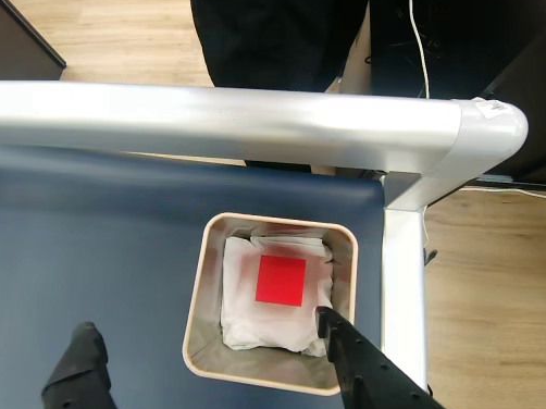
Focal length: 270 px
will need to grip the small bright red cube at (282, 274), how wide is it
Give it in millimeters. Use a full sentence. In reality, the small bright red cube at (282, 274) is 29 millimeters wide.
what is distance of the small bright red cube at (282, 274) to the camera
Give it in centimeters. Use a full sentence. In this image, the depth of the small bright red cube at (282, 274) is roughly 16.9 centimeters.
